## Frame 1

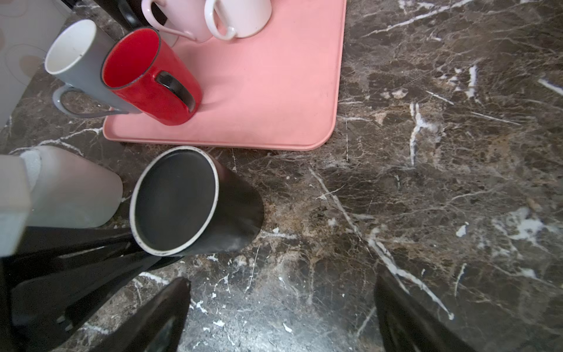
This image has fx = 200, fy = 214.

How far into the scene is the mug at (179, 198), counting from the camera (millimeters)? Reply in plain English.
Close to 149 mm.
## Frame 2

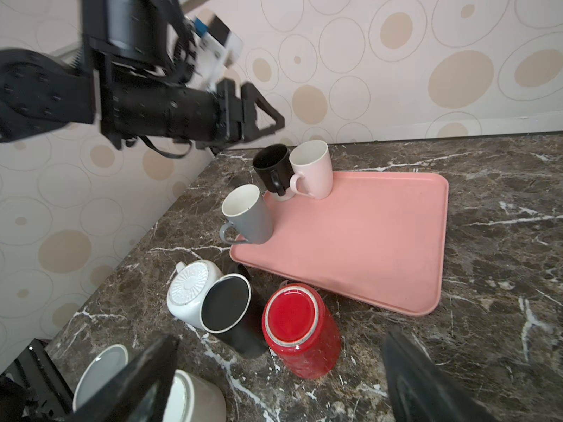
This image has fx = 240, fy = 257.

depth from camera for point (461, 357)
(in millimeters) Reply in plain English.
276 mm or so.
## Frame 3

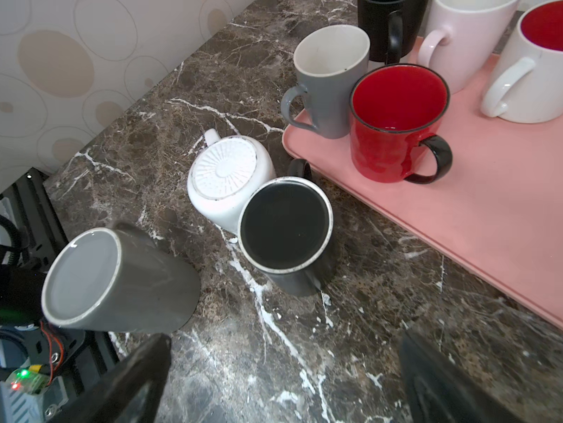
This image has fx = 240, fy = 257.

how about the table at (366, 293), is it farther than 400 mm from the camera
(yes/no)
no
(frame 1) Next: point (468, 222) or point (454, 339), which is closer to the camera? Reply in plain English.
Looks like point (454, 339).
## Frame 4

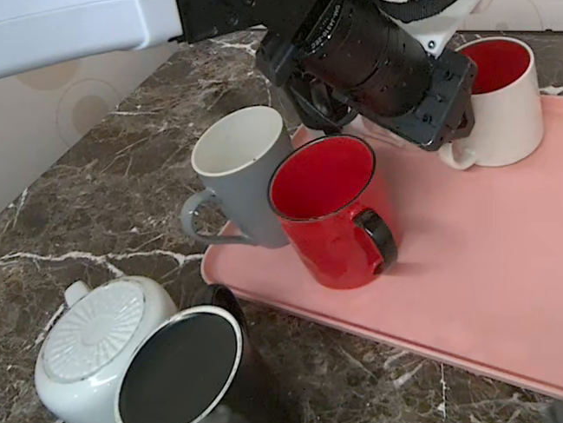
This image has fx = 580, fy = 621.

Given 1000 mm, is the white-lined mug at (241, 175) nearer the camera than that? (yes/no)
yes
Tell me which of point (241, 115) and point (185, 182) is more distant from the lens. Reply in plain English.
Point (185, 182) is farther.
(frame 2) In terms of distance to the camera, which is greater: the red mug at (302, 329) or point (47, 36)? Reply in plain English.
Point (47, 36) is further.
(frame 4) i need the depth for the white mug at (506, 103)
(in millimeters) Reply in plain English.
I'd say 452 mm.
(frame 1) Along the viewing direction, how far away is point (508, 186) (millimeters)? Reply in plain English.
About 177 mm.
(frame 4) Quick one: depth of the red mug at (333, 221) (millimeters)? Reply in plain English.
It's about 424 mm away.
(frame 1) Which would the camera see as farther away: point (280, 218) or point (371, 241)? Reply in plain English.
The more distant is point (280, 218).
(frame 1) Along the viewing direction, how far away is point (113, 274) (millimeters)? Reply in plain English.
Approximately 139 mm.
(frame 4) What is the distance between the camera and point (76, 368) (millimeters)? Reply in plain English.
428 mm, roughly.
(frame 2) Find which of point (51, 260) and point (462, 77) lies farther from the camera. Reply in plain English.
Point (51, 260), by depth.
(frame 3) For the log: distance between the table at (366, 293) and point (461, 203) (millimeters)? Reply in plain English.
Looks like 137 mm.
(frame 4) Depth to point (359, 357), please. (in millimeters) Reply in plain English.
445 mm.
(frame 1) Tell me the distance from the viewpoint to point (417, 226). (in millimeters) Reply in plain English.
187 mm from the camera.
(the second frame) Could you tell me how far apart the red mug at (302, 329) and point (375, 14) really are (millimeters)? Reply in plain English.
Estimated: 544 mm.
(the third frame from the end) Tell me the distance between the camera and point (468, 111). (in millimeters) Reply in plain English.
The depth is 504 mm.
